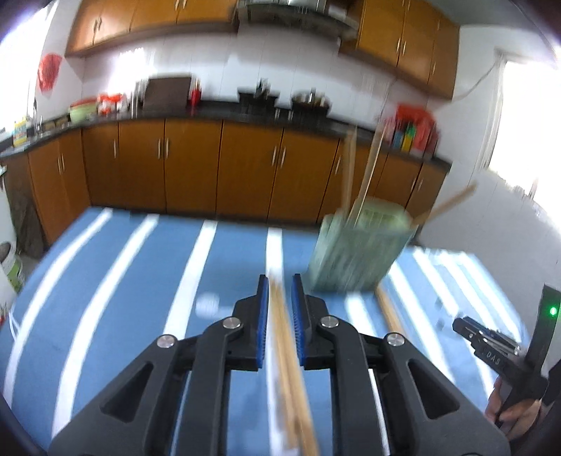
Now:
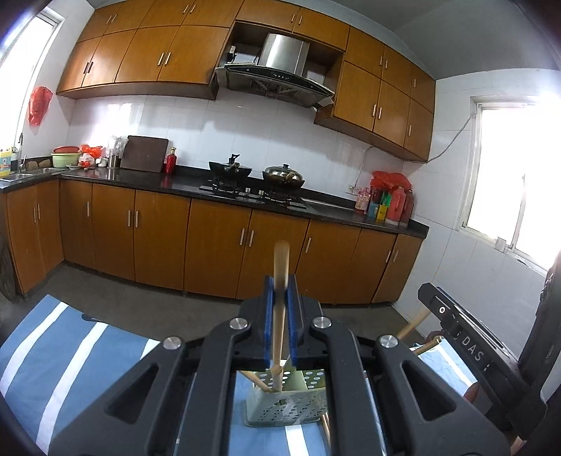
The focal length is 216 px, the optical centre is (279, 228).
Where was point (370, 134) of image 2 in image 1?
[395, 68]
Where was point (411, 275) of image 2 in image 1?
[435, 206]
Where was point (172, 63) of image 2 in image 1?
[190, 4]
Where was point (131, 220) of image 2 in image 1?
[161, 149]
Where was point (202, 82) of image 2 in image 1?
[224, 19]
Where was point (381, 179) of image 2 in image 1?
[406, 111]
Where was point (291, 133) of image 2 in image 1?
[316, 63]
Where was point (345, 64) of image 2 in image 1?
[368, 2]
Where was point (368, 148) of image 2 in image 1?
[392, 81]
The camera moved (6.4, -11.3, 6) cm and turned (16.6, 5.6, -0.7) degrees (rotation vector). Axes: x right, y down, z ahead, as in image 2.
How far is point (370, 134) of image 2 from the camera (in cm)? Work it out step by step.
In image 1: (395, 68)
Lens distortion: too large to triangulate
Estimated depth ≈ 155.4 cm
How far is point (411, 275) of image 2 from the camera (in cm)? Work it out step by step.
In image 1: (435, 206)
Lens distortion: too large to triangulate
Estimated depth ≈ 172.6 cm
